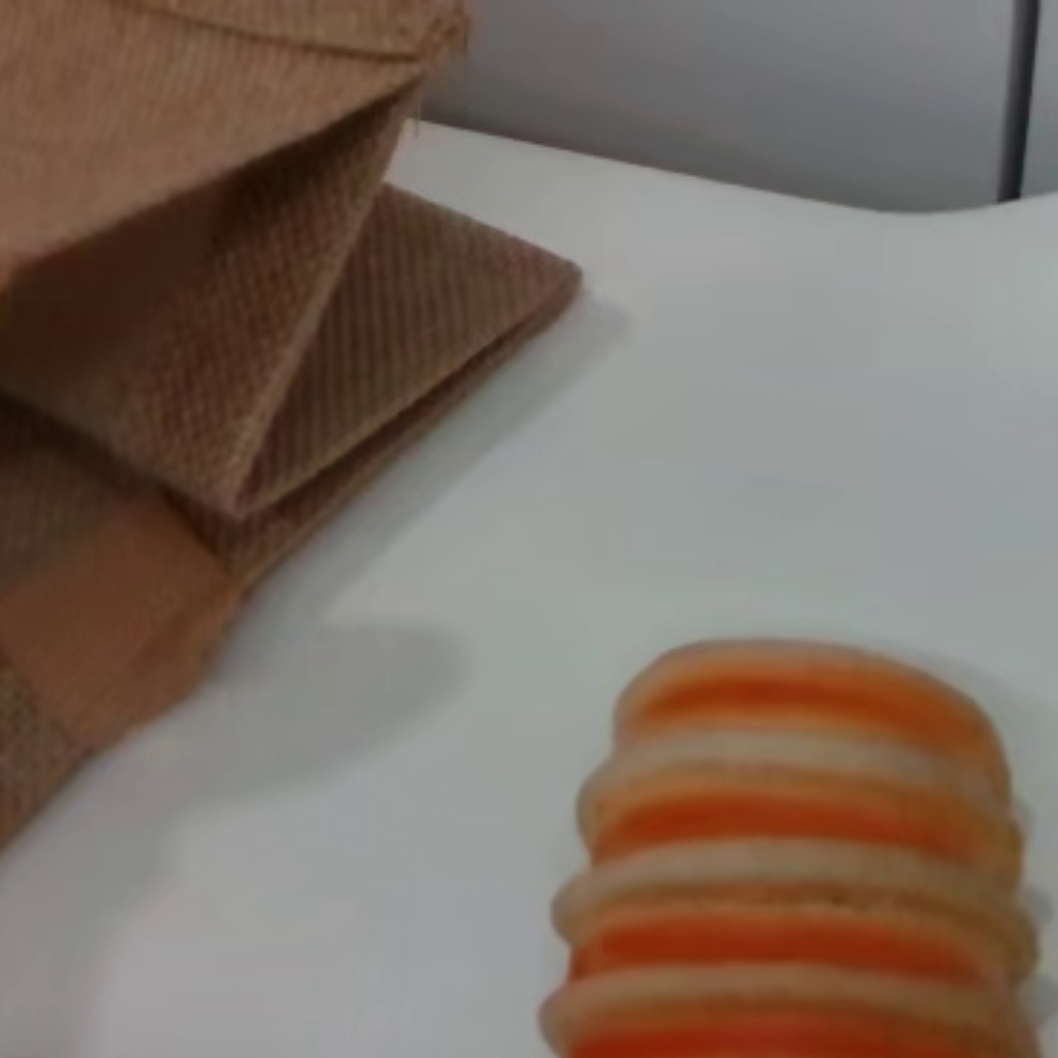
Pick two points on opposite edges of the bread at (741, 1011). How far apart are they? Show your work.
Actual size: about 6.0 cm
Opposite edges: (546, 1011), (1030, 1011)
Size in pixels = 1030 - 546 = 484 px
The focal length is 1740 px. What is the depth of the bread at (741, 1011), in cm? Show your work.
Distance from the camera = focal length * actual size / size in pixels = 1740 * 6.0 / 484 = 21.6 cm
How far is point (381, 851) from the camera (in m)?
0.268
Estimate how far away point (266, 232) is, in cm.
27.9
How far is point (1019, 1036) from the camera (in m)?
0.216
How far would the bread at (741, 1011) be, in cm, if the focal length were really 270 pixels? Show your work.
Distance from the camera = focal length * actual size / size in pixels = 270 * 6.0 / 484 = 3.3 cm
